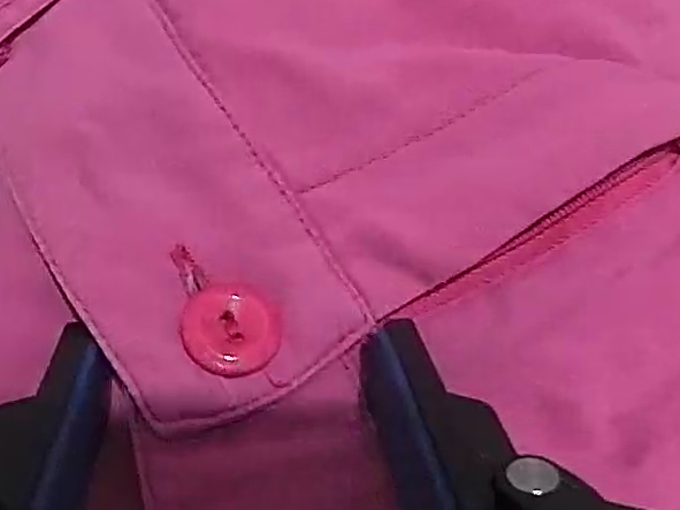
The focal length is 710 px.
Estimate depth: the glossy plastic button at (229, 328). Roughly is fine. Approximately 11 cm
